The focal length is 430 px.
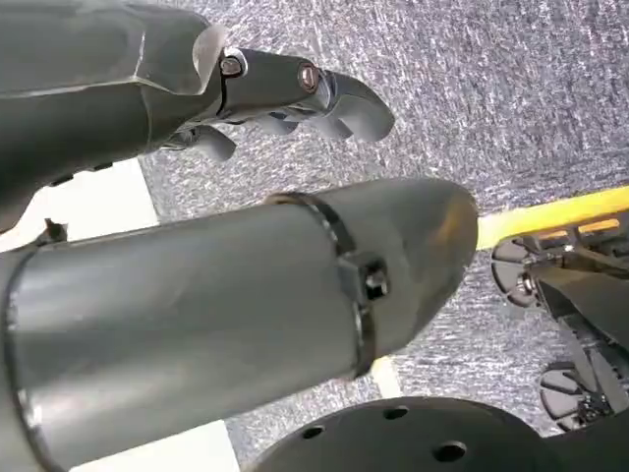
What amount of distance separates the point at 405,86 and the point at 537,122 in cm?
17.9

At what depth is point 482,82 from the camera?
55.7cm

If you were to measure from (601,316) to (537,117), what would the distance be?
315mm

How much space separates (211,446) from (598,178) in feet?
3.097

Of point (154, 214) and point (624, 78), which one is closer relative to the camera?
point (624, 78)

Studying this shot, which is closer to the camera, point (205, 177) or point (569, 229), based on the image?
point (569, 229)

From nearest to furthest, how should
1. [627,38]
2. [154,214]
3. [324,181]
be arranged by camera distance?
[627,38] → [324,181] → [154,214]

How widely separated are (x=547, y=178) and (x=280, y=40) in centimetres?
47.7

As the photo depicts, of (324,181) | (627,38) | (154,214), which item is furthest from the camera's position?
(154,214)

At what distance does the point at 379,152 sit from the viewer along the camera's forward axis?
2.158 ft

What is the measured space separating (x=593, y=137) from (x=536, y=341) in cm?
26.0

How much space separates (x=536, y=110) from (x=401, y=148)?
6.91 inches

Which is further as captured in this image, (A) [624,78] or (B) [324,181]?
(B) [324,181]

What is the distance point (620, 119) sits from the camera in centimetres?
48.1

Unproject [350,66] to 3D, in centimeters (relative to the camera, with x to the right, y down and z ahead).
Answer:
(5.4, -26.1, 66.4)

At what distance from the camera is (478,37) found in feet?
1.805

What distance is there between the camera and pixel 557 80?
1.670ft

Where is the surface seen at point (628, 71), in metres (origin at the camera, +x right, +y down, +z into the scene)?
(0.326, -0.172, 0.472)

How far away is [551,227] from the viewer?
1.749 ft

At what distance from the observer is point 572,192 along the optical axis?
51.8cm

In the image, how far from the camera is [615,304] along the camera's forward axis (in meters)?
0.295

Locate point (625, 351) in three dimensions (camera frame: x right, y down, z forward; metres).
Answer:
(0.170, 0.064, 0.248)

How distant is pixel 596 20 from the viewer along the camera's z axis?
0.481 meters
